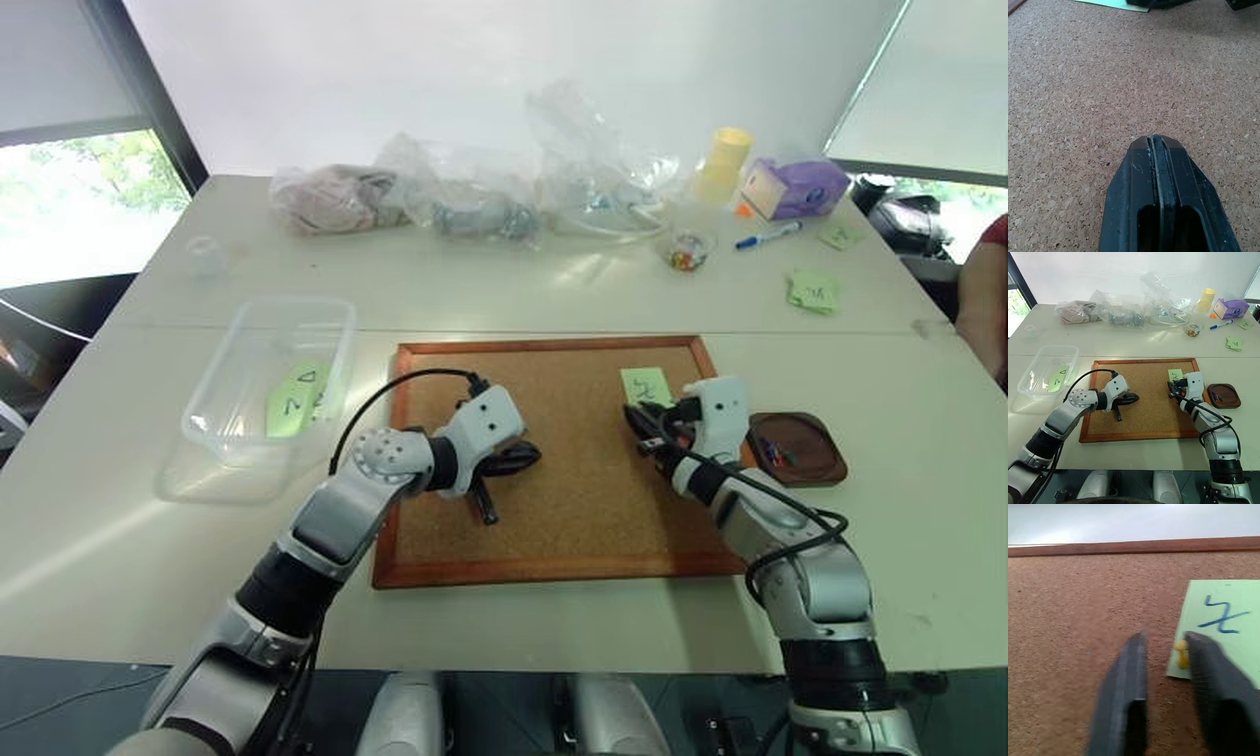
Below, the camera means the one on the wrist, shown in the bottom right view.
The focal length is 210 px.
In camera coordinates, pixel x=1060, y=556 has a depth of 21.6 centimetres.
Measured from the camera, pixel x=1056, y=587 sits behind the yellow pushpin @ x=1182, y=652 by 7.7 centimetres.
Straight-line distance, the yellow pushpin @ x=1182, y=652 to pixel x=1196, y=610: 3.9 centimetres.
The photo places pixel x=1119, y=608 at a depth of 14.4 centimetres.
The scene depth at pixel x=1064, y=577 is 18.7 centimetres.
